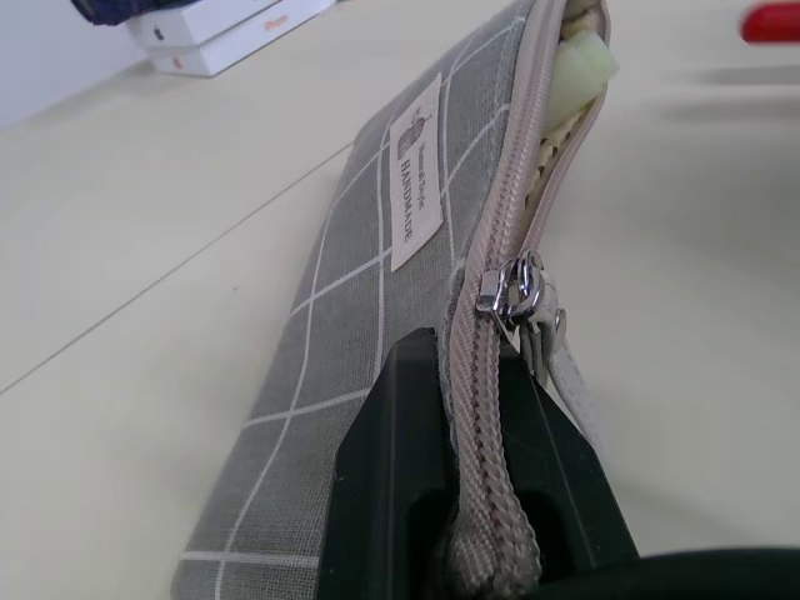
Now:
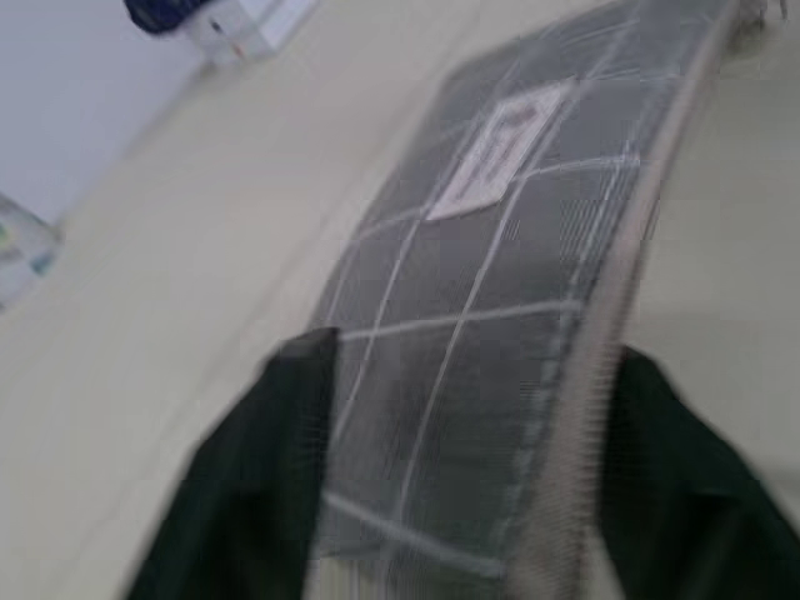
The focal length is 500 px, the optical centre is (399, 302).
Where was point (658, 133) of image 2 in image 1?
moved
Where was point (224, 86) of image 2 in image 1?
[153, 91]
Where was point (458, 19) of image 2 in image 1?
[365, 113]
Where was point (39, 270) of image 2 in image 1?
out of view
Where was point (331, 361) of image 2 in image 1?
on the gripper
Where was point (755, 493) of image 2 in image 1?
on the gripper
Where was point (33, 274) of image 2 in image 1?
out of view
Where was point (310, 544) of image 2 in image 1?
on the gripper
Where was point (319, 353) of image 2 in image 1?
on the gripper
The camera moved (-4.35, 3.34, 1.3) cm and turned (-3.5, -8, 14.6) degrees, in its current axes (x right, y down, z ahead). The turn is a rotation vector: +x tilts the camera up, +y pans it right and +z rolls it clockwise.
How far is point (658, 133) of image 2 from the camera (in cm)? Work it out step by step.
Match in image 1: it moved, so can't triangulate
Depth ≈ 9.4 cm
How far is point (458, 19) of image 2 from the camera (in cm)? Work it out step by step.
Match in image 1: (365, 113)
Lens distortion: small
With the camera's turn undone = (365, 113) rotated by (3.5, 8, -14.6) degrees = (383, 85)
Parallax in x = 383 - 458 = -75 px
Pixels from centre = 383 - 399 = -16 px
Depth = (focal length · move right - pixels from centre · move ahead) / parallax = (500 · (-4.35) - (-16) · 1.3) / (-75) = (-2175 - (-20.8)) / (-75) = -2154.2 / (-75) = 28.7 cm
